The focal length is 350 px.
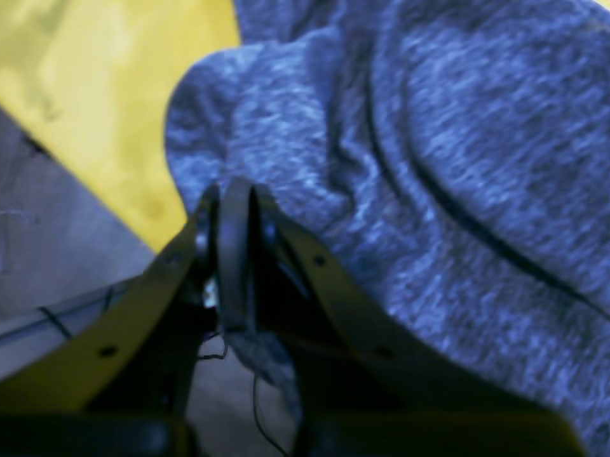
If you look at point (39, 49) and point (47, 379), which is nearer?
point (47, 379)

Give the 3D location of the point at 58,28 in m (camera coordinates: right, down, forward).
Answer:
(-0.161, -0.131, 0.209)

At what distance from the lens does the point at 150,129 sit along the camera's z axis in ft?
0.654

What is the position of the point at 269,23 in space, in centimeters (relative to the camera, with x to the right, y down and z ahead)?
(-1.8, -10.2, 17.2)

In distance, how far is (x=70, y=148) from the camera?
0.707 feet

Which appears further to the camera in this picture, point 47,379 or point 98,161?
point 98,161

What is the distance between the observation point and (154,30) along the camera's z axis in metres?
0.189

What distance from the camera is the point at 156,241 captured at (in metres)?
0.209

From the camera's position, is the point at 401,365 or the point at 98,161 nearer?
the point at 401,365

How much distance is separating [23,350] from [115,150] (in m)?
0.155

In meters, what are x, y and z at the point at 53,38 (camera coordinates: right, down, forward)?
(-0.167, -0.127, 0.212)

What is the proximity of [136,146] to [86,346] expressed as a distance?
0.175 metres

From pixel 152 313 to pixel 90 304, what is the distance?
0.237 m

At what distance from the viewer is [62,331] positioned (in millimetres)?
234

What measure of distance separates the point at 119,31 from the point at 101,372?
216mm

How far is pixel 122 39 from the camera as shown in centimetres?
19.5

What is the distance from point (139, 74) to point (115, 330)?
18.4 centimetres

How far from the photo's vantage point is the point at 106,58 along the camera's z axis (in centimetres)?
20.1

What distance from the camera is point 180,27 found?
0.185 meters

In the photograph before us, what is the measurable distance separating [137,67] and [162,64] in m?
0.018

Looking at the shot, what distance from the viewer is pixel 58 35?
0.210 meters
